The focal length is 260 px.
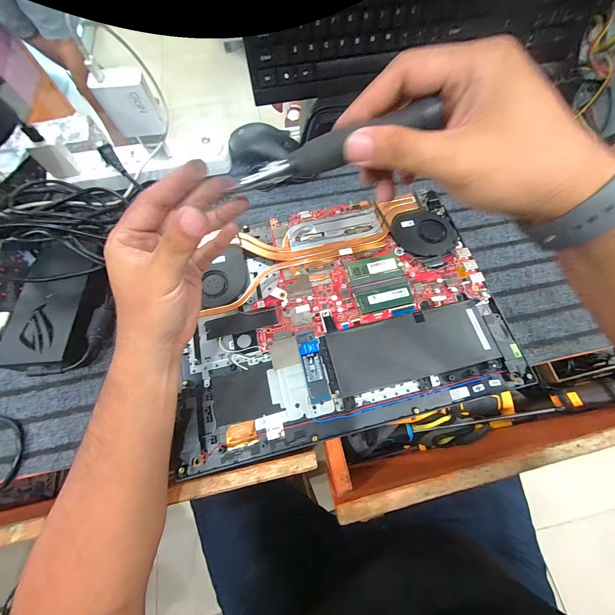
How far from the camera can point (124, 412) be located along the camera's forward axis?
7.98 inches

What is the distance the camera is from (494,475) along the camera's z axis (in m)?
0.27

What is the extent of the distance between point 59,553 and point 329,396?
9.50 inches

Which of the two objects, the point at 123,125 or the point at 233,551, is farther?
the point at 233,551

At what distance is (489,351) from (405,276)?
0.12 m

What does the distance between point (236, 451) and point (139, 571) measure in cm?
11.4

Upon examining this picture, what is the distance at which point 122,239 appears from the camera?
19.2 centimetres

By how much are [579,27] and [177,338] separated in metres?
0.62

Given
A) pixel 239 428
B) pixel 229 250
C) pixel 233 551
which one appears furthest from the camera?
pixel 233 551

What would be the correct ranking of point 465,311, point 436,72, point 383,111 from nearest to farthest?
point 436,72
point 383,111
point 465,311

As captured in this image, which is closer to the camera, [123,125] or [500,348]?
[500,348]

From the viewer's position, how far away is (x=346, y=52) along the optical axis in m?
0.32

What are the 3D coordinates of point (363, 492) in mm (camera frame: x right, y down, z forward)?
(60, 199, 282)

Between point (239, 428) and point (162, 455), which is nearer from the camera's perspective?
point (162, 455)

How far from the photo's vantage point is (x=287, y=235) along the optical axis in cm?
35.6

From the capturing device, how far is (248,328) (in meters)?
0.31

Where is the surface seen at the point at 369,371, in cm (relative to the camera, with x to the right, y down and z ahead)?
(6.8, 7.1, 29.1)

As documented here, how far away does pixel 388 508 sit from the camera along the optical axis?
0.871 feet

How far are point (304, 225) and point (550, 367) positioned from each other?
1.477 ft

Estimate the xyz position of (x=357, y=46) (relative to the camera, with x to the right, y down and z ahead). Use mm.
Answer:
(61, -317, 318)

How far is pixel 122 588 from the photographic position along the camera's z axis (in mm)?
211

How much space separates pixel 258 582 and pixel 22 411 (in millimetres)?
386

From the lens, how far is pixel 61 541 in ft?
0.64
